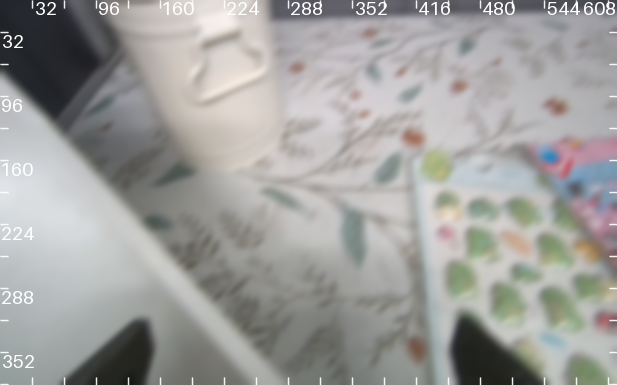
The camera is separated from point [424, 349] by 15.0 cm.
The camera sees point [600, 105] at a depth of 23.4 cm.
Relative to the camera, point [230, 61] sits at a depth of 15.3 cm.
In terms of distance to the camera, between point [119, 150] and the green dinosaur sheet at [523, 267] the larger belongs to point [119, 150].
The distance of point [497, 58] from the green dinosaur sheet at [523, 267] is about 19.1 cm.
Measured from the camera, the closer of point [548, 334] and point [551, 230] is point [548, 334].
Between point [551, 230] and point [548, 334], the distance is 5.6 cm.
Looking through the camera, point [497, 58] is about 27.2 cm away.
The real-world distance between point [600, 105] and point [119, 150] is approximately 37.0 cm.
